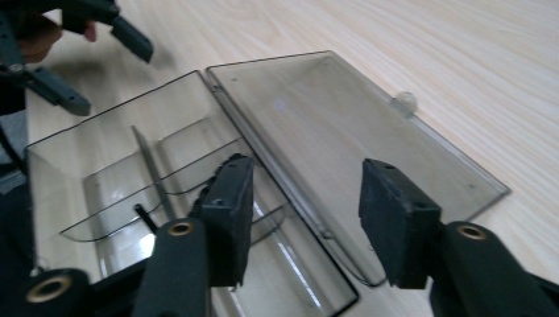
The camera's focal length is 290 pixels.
Estimate the camera's range to point (393, 259). around 7.5 centimeters
Checking: how far is point (141, 196) from my camera right now? around 18.2 centimeters
Tell me how far into the scene point (82, 42) sits, measured from the camera. around 33.8 centimeters
Tell me the distance from the camera to point (371, 64). around 26.1 centimeters
Is point (360, 35) out past 20 centimeters from the camera? Reply YES or NO. YES
Camera-wise, point (306, 231) or point (321, 135), which is closer? point (306, 231)
Please determine how far apart point (360, 35) and point (321, 135) are. around 13.5 centimeters
